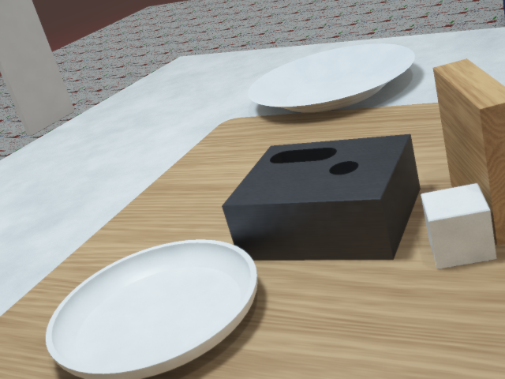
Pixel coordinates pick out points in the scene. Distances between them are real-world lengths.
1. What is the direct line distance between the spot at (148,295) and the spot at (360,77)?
15.7 inches
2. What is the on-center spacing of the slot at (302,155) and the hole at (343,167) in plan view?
1.8 inches
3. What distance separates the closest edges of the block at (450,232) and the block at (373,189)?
0.7 inches
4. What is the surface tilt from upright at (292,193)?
90°
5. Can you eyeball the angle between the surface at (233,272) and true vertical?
57°
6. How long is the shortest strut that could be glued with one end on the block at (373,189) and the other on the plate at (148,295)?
0.2 inches
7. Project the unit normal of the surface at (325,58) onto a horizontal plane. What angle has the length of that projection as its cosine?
61°
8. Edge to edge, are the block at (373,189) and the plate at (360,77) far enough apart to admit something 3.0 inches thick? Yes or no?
yes
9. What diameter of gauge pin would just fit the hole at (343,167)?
0.8 inches
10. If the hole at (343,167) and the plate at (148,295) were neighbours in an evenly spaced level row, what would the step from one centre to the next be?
6.0 inches
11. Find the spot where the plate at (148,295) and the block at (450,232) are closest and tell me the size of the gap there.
4.2 inches
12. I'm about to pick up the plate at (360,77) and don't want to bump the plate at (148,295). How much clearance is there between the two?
9.2 inches
